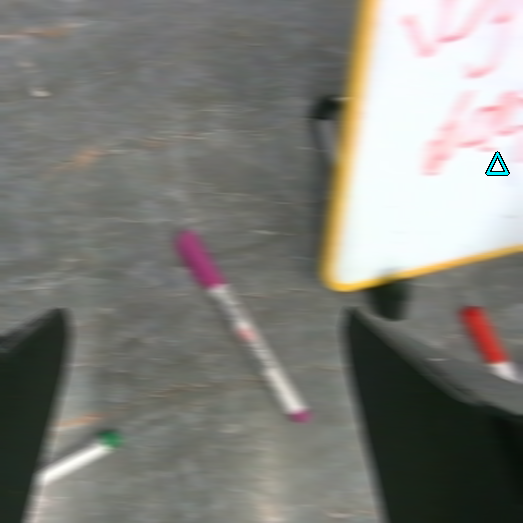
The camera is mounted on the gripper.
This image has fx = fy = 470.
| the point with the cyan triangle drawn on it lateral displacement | right by 6.9 in |
